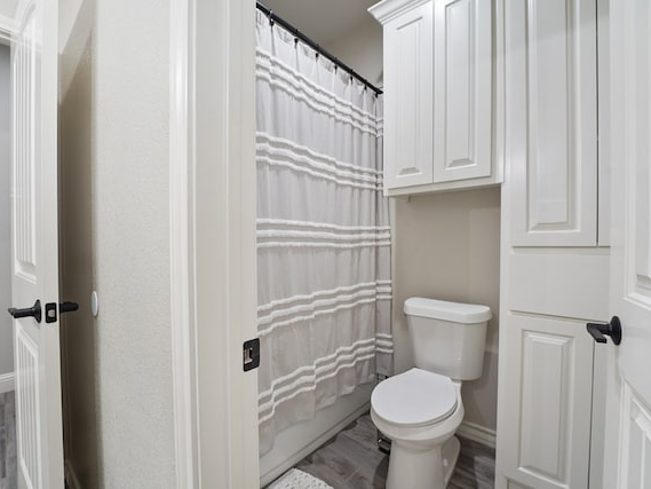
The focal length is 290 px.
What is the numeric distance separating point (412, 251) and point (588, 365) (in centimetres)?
102

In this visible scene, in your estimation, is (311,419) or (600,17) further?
(311,419)

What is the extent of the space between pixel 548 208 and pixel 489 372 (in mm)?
1004

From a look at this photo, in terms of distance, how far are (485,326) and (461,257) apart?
0.40 m

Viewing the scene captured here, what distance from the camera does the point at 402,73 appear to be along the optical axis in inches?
60.3

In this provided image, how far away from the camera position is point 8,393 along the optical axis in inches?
80.9

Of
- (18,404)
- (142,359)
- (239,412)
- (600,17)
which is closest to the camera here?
(239,412)

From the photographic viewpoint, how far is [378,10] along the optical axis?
1573 mm

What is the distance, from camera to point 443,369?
1.50m

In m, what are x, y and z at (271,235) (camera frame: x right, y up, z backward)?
(-0.25, 0.04, -1.37)

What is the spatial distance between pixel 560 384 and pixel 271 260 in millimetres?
1230

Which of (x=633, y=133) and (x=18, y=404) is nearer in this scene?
(x=633, y=133)

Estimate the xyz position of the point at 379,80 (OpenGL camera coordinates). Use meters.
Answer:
(0.38, 1.15, -2.07)

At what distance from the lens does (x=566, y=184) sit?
1.06 m

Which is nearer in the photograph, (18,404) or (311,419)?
(18,404)

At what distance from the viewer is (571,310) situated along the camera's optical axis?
106 centimetres

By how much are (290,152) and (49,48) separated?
87cm

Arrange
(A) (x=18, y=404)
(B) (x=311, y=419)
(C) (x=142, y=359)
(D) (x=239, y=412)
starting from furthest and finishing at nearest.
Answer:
(B) (x=311, y=419)
(A) (x=18, y=404)
(C) (x=142, y=359)
(D) (x=239, y=412)

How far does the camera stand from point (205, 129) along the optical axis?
51 cm

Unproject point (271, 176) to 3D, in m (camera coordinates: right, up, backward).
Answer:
(-0.25, 0.32, -1.38)

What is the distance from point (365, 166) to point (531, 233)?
3.51 feet

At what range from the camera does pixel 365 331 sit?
1.91 metres

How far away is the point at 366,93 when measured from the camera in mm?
1952
